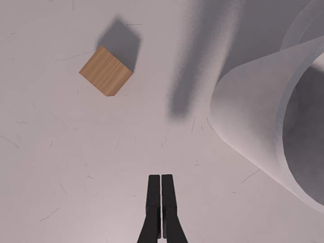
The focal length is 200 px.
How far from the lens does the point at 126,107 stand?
0.18 metres

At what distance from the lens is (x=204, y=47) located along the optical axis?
0.557 ft

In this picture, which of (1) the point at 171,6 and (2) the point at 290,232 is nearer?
(1) the point at 171,6

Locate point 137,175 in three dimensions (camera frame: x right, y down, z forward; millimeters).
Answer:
(-22, 49, 185)

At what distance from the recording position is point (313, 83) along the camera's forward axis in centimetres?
14.8

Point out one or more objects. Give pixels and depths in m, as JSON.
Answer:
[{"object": "mug", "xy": [263, 107], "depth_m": 0.086}, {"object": "cube", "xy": [105, 72], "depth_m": 0.147}]

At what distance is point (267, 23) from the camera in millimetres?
167

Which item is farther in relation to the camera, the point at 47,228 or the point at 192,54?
the point at 47,228

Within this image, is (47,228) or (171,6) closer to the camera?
(171,6)

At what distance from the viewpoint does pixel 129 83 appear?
17.3 cm

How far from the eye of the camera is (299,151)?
150 millimetres

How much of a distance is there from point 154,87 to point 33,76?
4.07 inches

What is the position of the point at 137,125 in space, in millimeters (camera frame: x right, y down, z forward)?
(-21, 4, 179)

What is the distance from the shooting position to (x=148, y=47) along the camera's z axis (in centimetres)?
16.9

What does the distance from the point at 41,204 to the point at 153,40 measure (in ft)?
0.59

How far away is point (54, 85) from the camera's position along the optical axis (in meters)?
0.17

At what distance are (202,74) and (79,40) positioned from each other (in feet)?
0.35

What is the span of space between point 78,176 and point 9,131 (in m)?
0.07
